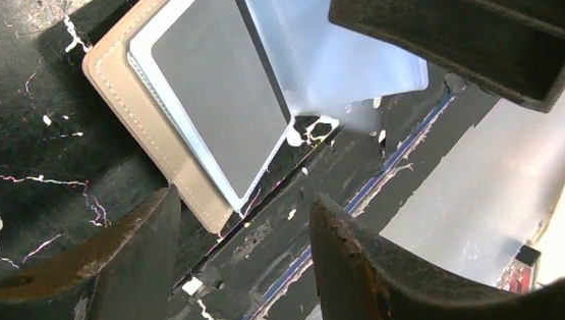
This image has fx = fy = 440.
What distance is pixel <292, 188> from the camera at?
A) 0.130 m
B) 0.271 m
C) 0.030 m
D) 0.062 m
B)
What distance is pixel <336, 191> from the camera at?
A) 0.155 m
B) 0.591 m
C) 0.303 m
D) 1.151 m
C)
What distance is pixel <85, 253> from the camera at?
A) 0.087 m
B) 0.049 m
A)
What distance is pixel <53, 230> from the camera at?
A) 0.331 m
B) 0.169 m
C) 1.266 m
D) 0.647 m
B)
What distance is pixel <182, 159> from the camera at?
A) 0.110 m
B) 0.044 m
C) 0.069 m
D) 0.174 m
D)
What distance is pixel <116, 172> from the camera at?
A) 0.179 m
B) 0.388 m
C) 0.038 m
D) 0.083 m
A)
